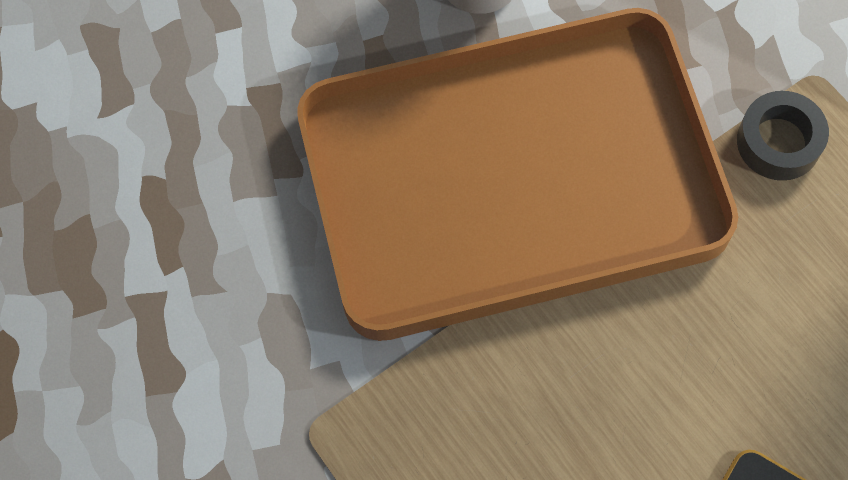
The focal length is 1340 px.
Guess how far the tray at [513, 173] is from the lens. Use cm. Round it.
81
is the camera less than 100 cm away from the spot at pixel [419, 69]
Write 1 for yes and 0 for no.
1
40 cm: is the spot at pixel [729, 228] farther than that from the camera? Write 1 for yes and 0 for no.
1
